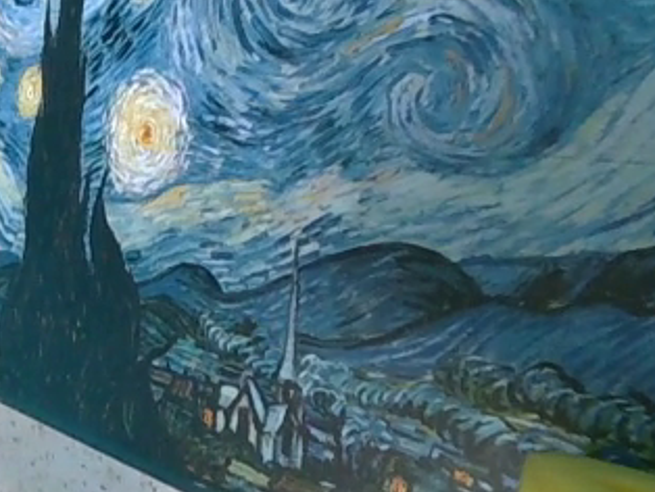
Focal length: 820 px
which is deeper point column 74, row 9 or point column 537, row 101
(A) point column 74, row 9
(B) point column 537, row 101
A
which is deeper the box at pixel column 428, row 101 or point column 149, row 13
(A) point column 149, row 13
(B) the box at pixel column 428, row 101
A
which is deeper point column 159, row 90 or point column 549, row 194
(A) point column 159, row 90
(B) point column 549, row 194
A
What depth would a depth sensor at the camera report for point column 368, row 376?
(A) 20.9 cm
(B) 3.7 cm
(C) 11.8 cm
(D) 6.6 cm
C
Compute the depth of point column 526, row 99 in camera coordinates.
(A) 5.4 cm
(B) 10.5 cm
B
If I drew a straight line from point column 368, row 376 to the box at pixel column 428, row 101, how long would it be?
(A) 28.6 cm
(B) 14.7 cm
(C) 7.6 cm
(D) 3.9 cm
D
For the log: distance between point column 149, row 13 and point column 537, row 101?
(A) 7.7 cm
(B) 3.6 cm
(C) 1.6 cm
(D) 0.8 cm
A
